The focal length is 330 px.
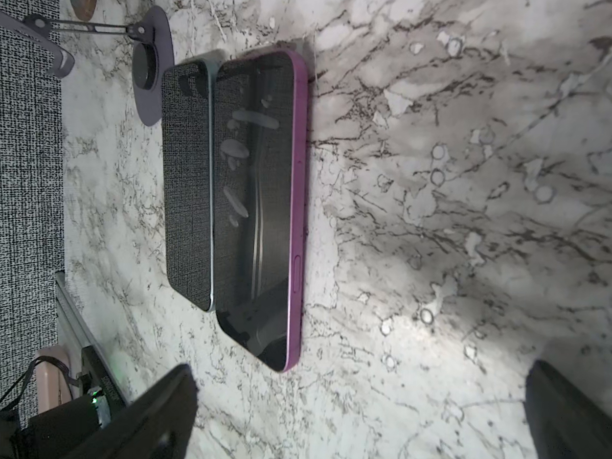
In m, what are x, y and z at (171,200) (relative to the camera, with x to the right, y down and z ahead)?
(-0.092, -0.021, 0.248)

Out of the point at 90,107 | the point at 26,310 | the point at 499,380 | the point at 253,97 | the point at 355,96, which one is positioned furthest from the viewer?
the point at 26,310

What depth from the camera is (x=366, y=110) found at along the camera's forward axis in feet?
0.413

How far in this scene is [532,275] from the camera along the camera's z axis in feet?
0.293

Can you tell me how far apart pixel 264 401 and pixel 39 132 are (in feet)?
1.948

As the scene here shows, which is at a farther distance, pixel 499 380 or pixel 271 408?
pixel 271 408

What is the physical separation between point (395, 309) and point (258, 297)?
0.079 meters

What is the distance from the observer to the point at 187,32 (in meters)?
0.228

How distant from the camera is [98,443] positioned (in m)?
0.078

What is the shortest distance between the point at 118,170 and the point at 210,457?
0.846ft

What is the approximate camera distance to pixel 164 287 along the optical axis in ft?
0.971

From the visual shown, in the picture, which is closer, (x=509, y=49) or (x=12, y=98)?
(x=509, y=49)

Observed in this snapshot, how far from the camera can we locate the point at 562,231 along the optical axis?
0.270ft

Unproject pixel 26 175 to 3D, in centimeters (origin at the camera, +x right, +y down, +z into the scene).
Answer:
(-43.3, -8.3, 58.5)

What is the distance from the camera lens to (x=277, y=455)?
0.648 feet

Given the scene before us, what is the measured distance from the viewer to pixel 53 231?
2.060 ft

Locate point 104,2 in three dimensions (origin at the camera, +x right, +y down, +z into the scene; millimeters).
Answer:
(-200, -217, 347)

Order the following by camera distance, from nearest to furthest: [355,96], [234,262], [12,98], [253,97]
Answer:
[355,96]
[253,97]
[234,262]
[12,98]

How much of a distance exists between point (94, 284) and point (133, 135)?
22.4 centimetres

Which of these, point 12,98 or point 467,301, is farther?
point 12,98

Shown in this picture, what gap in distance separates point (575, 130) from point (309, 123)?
0.104 metres

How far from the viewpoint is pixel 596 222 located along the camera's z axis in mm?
76

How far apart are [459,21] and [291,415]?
0.186 metres
